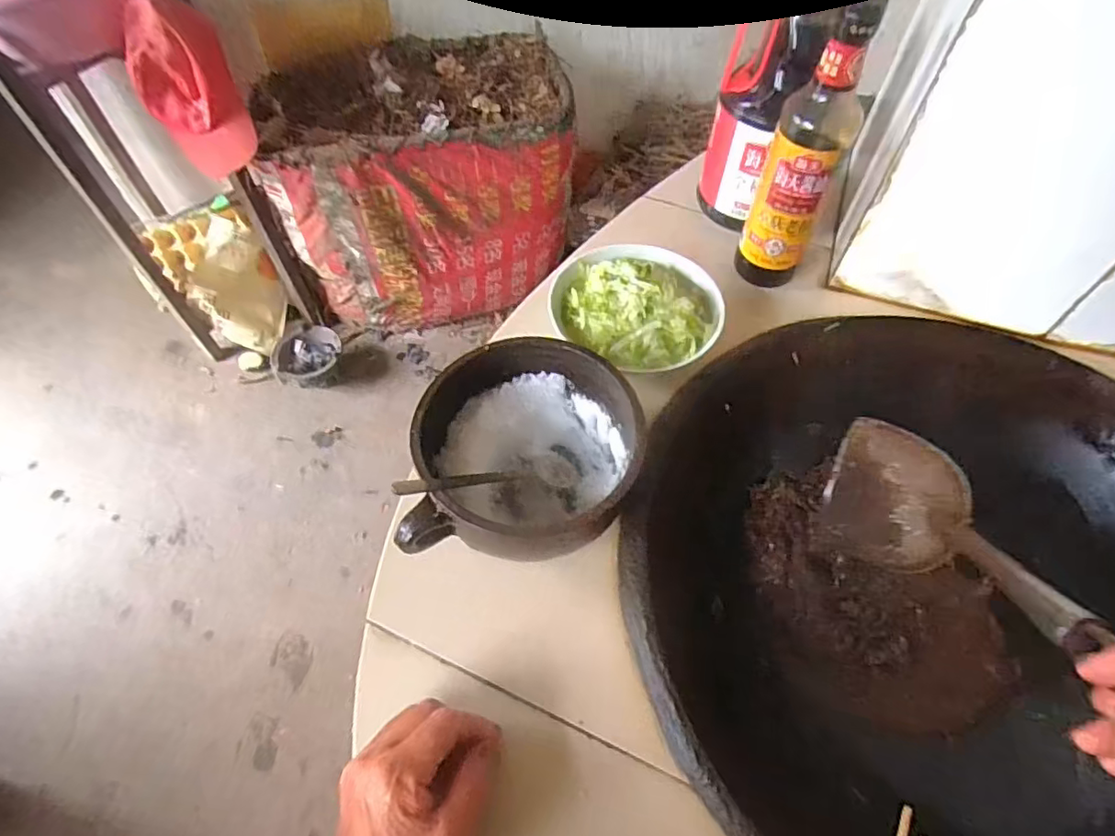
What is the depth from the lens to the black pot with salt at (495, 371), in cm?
44.5
